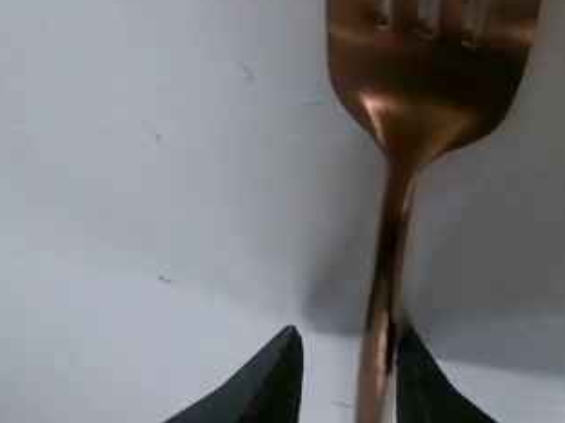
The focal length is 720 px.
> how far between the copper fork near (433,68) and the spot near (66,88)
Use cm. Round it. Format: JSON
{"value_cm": 6}
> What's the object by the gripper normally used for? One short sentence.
It's used for picking up and eating food.
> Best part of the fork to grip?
By the handle, not the tines
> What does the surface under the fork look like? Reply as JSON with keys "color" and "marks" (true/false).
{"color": "white", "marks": true}
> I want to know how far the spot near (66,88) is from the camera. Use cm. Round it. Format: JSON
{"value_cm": 12}
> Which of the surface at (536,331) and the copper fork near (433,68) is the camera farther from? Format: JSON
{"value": "surface at (536,331)"}
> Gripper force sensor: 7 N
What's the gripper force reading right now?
7 N
